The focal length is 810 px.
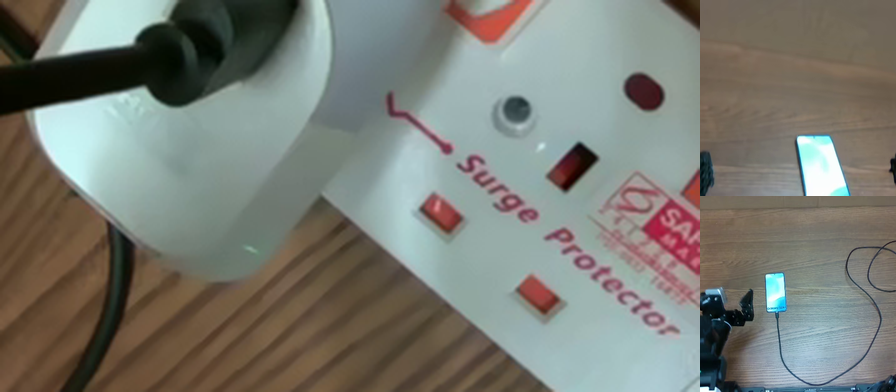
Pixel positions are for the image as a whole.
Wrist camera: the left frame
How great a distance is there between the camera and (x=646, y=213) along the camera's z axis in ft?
0.45

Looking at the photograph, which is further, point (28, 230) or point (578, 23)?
point (28, 230)

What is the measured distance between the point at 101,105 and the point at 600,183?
0.08 metres

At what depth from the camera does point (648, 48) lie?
0.13 meters

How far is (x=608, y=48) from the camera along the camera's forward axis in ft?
0.43

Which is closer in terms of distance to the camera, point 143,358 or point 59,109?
point 59,109

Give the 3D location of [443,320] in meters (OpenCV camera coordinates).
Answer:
(0.021, 0.027, 0.183)

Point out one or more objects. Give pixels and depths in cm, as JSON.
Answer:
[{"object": "socket", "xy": [658, 151], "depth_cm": 13.3}]

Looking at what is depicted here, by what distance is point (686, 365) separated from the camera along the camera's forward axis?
14.3 cm

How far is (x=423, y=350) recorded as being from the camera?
18.7cm

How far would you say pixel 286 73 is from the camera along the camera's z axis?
0.11 meters

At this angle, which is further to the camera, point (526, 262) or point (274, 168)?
point (526, 262)

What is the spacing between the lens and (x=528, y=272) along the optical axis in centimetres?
14.7

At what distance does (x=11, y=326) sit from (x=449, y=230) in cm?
13.2

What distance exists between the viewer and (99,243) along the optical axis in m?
0.20

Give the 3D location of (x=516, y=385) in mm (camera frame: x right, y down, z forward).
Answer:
(36, 41, 184)

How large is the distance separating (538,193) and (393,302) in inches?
2.19

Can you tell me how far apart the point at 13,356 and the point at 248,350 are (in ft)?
0.23
